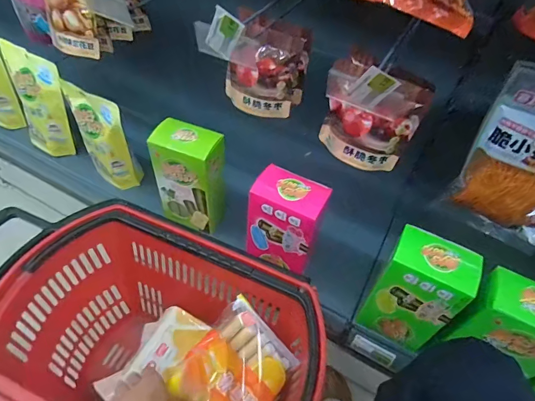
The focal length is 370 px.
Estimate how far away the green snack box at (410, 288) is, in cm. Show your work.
Opposite edges: (452, 242), (395, 344)
True span ≈ 19.9 cm
Span in the image = sqrt((452 - 395)^2 + (344 - 242)^2) = 117 px
Distance = focal length * true span / span in the image = 370 * 19.9 / 117 = 62.9 cm
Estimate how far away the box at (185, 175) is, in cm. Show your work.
Opposite edges: (187, 122), (187, 227)
True span ≈ 21.1 cm
Span in the image = 227 - 122 = 105 px
Distance = focal length * true span / span in the image = 370 * 21.1 / 105 = 74.4 cm
